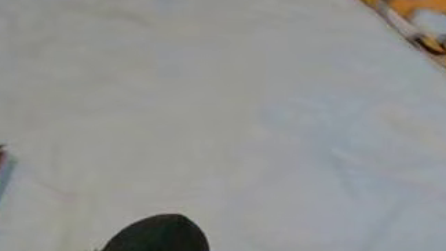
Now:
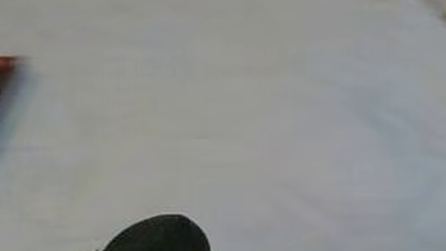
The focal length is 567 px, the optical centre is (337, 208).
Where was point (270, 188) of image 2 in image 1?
[232, 243]
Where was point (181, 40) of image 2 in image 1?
[152, 103]
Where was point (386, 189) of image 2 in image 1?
[342, 230]
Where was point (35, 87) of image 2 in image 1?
[19, 170]
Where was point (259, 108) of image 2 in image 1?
[223, 163]
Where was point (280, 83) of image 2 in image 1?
[243, 134]
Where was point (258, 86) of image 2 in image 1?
[222, 140]
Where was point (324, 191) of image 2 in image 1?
[283, 240]
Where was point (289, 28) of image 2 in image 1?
[254, 75]
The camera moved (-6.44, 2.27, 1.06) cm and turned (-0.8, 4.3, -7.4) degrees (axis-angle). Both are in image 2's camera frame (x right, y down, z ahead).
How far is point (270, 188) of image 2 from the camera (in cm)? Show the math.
Same point in image 1: (232, 243)
Lens distortion: small
Corrected for the turn = (232, 243) rotated by (0.8, -4.3, 7.4) degrees = (184, 219)
Parallax in x = 184 - 270 = -86 px
Pixels from centre = 184 - 337 = -153 px
Depth = (focal length * move right - pixels from centre * move ahead) / parallax = (567 * (-6.44) - (-153) * 1.06) / (-86) = (-3651.48 - (-162.18)) / (-86) = -3489.3 / (-86) = 40.6 cm
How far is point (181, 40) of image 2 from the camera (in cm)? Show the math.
Same point in image 1: (152, 103)
Lens distortion: small
Corrected for the turn = (152, 103) rotated by (0.8, -4.3, 7.4) degrees = (119, 65)
Parallax in x = 119 - 181 = -62 px
Pixels from centre = 119 - 337 = -218 px
Depth = (focal length * move right - pixels from centre * move ahead) / parallax = (567 * (-6.44) - (-218) * 1.06) / (-62) = (-3651.48 - (-231.08)) / (-62) = -3420.4 / (-62) = 55.2 cm
